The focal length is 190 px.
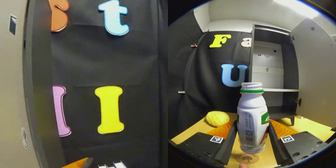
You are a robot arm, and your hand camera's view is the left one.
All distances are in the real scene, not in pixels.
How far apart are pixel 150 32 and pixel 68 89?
2.048ft

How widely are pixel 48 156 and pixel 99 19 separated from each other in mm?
846

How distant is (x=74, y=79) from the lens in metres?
0.962

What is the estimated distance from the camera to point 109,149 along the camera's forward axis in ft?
3.210

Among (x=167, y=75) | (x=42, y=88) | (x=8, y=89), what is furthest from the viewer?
(x=167, y=75)

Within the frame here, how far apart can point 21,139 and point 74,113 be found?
62.4 cm

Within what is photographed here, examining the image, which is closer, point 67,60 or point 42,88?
point 42,88

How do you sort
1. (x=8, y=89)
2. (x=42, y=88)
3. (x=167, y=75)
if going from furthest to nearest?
(x=167, y=75)
(x=42, y=88)
(x=8, y=89)

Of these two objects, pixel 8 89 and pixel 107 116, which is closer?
pixel 8 89

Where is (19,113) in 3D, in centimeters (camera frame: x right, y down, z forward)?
(-13.2, 6.6, 35.5)

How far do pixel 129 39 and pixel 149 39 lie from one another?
0.431ft

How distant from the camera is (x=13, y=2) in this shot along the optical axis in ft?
1.053

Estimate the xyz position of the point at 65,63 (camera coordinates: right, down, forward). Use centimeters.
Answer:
(-9.5, -11.6, 95.5)

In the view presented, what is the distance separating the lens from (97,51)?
98.6cm

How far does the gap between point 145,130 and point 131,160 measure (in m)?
0.223

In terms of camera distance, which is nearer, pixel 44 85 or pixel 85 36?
pixel 44 85

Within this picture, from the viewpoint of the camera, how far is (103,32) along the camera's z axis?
0.993 m

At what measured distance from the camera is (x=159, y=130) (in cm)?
102.5

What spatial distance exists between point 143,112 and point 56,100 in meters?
0.492

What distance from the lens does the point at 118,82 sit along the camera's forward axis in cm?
100.1

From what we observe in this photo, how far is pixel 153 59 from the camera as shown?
40.69 inches

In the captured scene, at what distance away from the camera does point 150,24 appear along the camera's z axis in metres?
1.043

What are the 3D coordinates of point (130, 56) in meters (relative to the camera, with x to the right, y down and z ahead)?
(0.263, -0.176, 1.015)
